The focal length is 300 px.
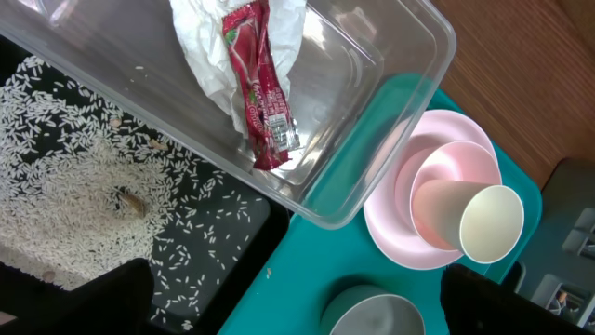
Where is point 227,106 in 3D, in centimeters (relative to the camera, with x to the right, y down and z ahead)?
(-6.4, -5.5, 27.0)

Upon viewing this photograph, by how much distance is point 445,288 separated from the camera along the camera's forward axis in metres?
0.094

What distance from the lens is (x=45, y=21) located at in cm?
24.3

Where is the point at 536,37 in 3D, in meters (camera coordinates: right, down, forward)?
(0.309, -0.170, 0.387)

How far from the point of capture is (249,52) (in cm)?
24.3

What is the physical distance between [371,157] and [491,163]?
0.183 metres

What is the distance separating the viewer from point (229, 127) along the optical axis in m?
0.295

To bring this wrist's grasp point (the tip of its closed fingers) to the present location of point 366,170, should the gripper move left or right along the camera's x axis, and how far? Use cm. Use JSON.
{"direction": "right", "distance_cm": 5.6}

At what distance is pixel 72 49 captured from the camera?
248 mm

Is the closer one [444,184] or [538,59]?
[444,184]

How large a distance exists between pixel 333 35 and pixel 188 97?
158mm

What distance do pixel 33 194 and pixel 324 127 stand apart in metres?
0.270

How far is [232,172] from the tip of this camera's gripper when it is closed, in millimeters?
126

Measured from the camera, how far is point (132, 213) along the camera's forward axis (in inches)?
10.97

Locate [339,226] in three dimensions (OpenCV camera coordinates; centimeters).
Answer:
(3.0, 4.2, 22.1)

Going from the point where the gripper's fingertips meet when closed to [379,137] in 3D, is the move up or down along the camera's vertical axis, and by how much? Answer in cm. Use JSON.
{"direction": "up", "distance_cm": 6.3}

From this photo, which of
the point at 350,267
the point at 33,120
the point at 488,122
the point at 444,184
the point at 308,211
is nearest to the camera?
the point at 308,211

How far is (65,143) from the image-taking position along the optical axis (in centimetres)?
25.7

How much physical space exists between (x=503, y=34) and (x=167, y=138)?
412mm

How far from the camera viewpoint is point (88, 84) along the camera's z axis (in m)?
0.190

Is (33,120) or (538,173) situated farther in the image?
(538,173)

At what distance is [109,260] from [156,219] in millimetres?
56

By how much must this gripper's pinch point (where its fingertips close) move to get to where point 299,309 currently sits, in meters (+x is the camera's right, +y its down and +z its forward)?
(0.002, 0.125, 0.245)

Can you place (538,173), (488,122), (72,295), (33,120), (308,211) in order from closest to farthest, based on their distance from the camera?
(72,295)
(308,211)
(33,120)
(488,122)
(538,173)

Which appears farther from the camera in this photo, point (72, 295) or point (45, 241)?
point (45, 241)

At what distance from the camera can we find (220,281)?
1.021 feet

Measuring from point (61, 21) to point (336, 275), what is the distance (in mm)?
356
